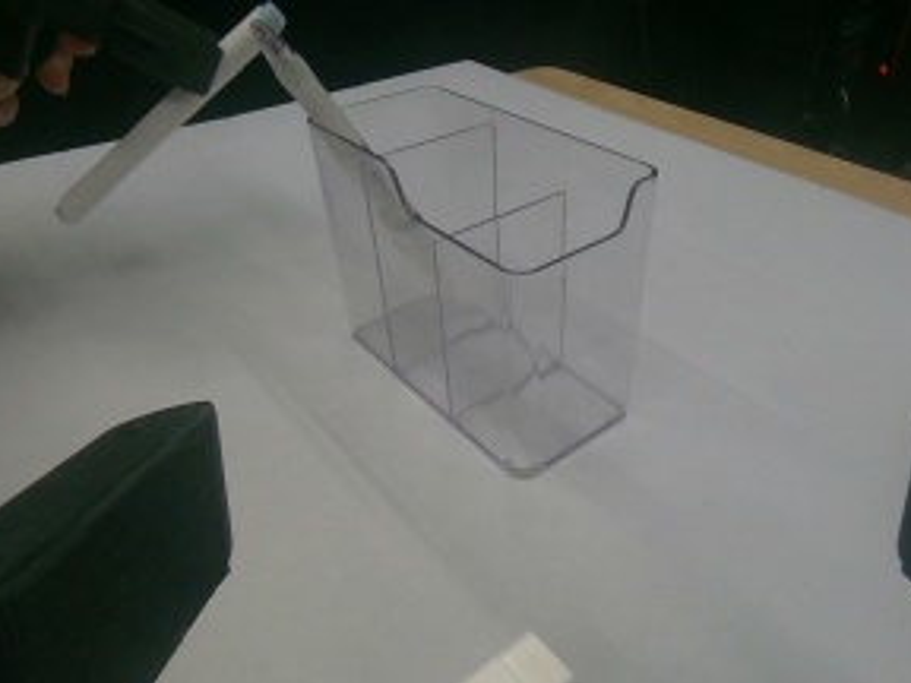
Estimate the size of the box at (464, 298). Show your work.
Actual size ≈ 12.2 cm
Edges: (448, 418), (490, 108)
Apparent size = √((490 - 448)² + (418 - 108)²) = 313 px
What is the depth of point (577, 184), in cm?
24.3
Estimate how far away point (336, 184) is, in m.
0.264
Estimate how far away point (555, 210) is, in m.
0.250
